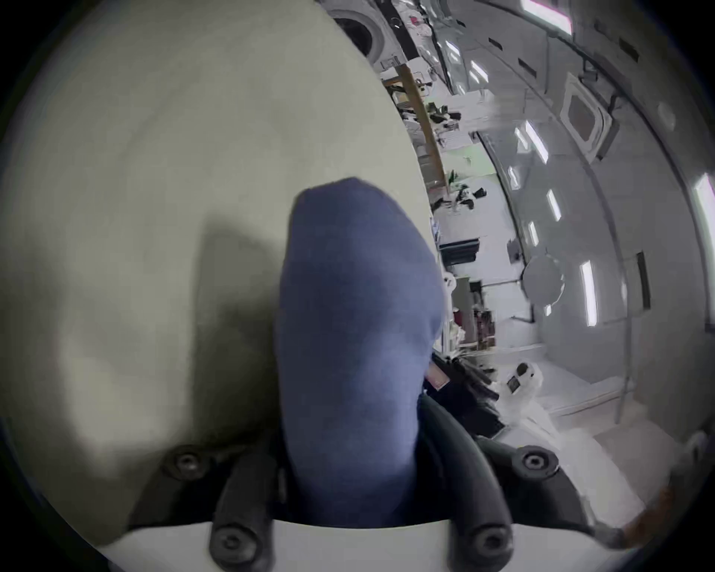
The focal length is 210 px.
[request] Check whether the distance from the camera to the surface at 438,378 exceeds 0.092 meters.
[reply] yes
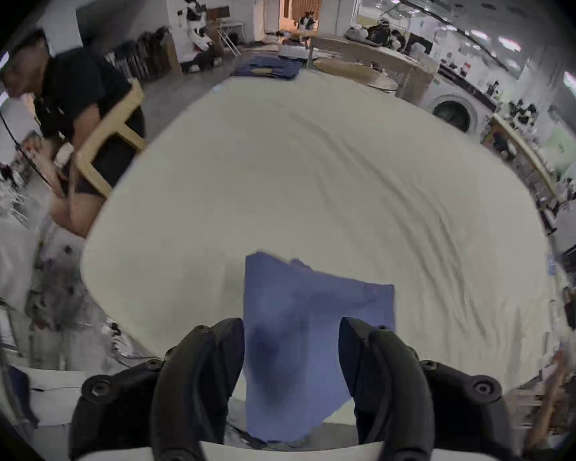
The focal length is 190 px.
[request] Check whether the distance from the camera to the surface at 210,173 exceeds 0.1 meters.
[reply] yes
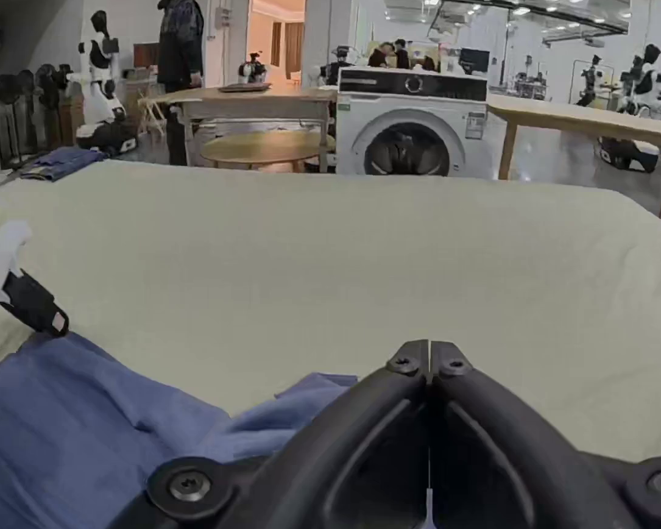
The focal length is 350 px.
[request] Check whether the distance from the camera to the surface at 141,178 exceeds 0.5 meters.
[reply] yes
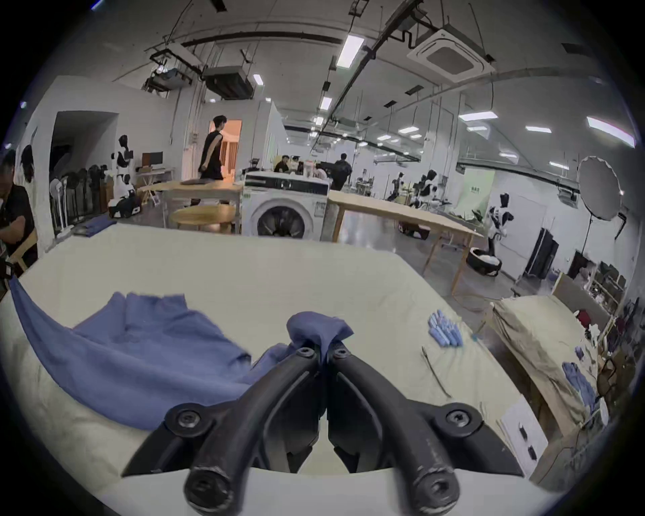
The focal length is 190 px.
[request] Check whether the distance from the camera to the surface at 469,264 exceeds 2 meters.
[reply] yes
